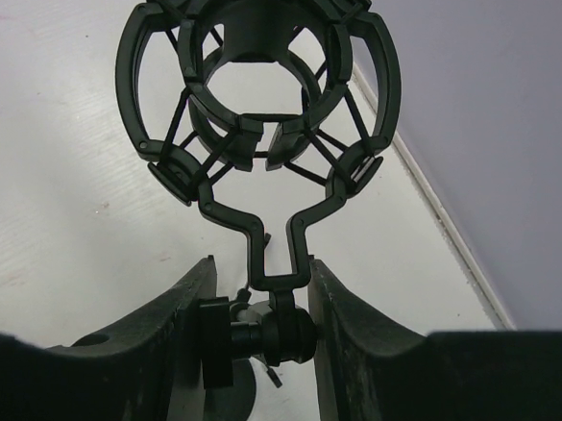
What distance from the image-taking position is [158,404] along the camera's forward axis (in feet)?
0.224

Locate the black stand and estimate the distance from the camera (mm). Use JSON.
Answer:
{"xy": [276, 336], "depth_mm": 110}

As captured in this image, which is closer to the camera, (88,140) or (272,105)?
(88,140)

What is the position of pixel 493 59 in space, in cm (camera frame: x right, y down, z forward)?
(19.8, -14.1, 35.2)

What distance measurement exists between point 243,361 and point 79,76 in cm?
36.4

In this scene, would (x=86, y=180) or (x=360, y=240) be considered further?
(x=360, y=240)

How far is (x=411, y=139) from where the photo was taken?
499 mm

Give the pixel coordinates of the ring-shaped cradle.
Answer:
[133,92]

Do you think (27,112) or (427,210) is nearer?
(27,112)

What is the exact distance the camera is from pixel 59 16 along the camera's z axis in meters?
0.427

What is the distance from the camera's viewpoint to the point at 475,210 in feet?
1.533

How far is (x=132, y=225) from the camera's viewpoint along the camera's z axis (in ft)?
1.331

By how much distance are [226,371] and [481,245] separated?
0.470 metres

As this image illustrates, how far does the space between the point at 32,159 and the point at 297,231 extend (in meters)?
0.384

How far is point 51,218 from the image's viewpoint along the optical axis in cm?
38.9

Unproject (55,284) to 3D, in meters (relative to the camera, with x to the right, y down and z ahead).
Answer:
(-0.230, 0.076, 0.378)

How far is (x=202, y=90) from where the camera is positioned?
11.9 cm

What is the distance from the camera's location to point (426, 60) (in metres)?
0.419

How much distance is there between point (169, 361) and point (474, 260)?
503 millimetres
